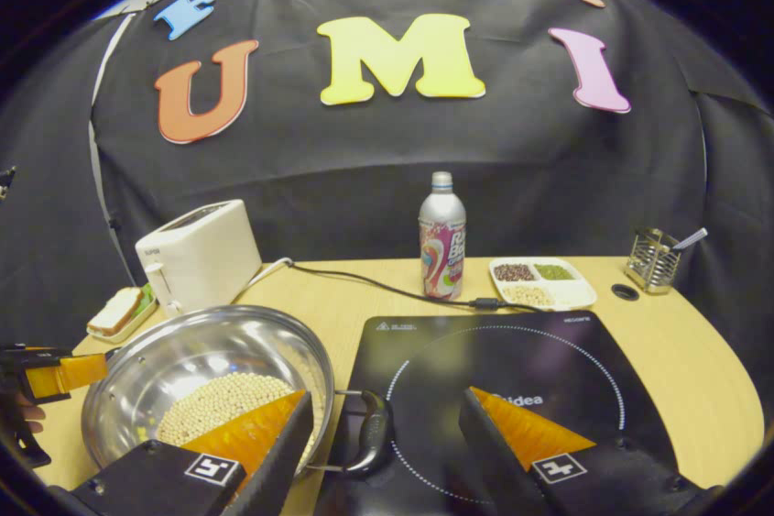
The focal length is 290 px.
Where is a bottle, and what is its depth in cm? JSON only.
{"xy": [442, 211], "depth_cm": 37.1}
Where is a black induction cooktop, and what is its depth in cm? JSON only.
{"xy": [540, 357], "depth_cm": 24.4}
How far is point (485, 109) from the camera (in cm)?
50.8
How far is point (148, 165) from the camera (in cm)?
55.2
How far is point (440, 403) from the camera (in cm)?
21.6
